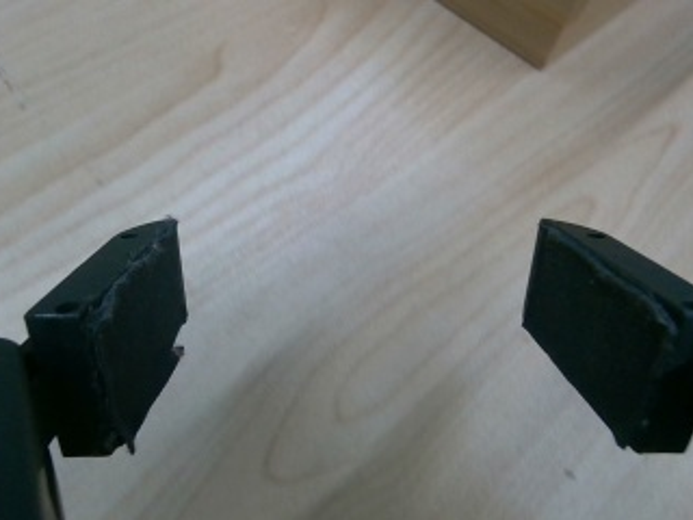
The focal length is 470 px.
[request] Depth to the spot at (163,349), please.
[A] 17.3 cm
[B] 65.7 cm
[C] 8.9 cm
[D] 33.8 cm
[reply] [C]
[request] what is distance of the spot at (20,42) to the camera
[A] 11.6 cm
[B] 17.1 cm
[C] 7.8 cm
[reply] [B]
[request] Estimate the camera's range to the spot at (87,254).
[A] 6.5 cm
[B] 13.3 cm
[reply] [B]
